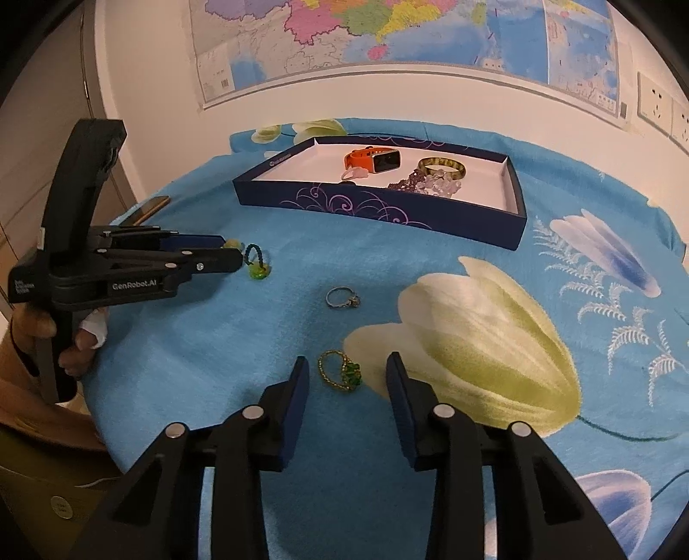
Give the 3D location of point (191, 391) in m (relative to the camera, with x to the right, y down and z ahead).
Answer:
(-0.087, 0.053, 0.125)

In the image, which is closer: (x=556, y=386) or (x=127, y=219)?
(x=556, y=386)

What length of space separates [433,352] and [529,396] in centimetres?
5.8

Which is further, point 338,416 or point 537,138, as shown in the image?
point 537,138

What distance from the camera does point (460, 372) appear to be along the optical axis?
0.391ft

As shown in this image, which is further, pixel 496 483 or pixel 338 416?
pixel 338 416

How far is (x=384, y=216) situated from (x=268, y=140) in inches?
17.24

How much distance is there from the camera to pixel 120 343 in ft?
0.501

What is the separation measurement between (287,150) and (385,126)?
178mm

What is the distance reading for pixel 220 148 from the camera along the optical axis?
0.593m

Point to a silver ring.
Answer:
[342, 297]

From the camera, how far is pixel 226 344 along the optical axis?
0.481ft

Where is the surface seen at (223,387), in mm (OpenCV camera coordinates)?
(-66, 48, 127)

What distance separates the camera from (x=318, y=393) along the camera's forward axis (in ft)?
0.399

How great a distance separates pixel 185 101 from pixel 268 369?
2.756 ft

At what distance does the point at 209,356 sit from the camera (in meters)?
0.142

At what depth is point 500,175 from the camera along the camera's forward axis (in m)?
0.280

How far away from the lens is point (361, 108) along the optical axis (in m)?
0.387
